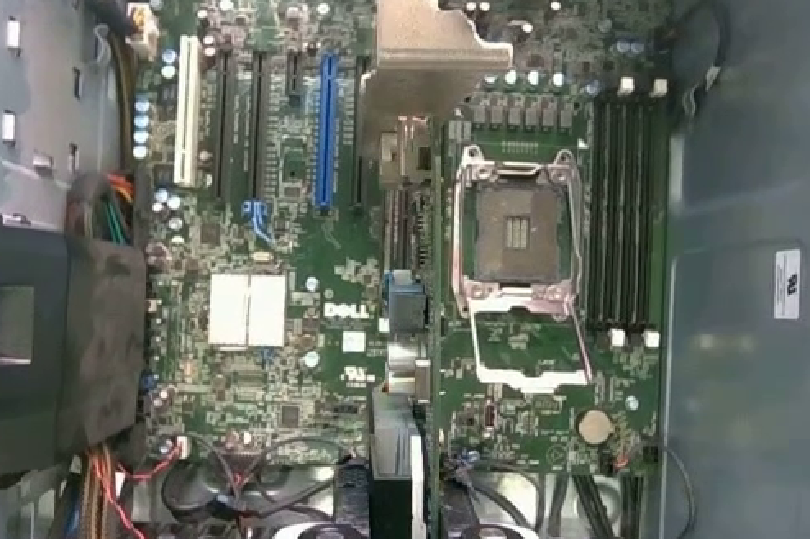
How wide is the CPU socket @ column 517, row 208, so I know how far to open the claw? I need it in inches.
To grasp the CPU socket @ column 517, row 208, the gripper must open about 3.1 inches.

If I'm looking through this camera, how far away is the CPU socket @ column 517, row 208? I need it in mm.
Seen from the camera, the CPU socket @ column 517, row 208 lies at a depth of 385 millimetres.

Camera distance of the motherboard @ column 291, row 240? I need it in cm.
The range from the camera to the motherboard @ column 291, row 240 is 38.4 centimetres.

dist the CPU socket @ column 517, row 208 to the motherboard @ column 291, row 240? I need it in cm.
The Euclidean distance from the CPU socket @ column 517, row 208 to the motherboard @ column 291, row 240 measures 13.6 centimetres.

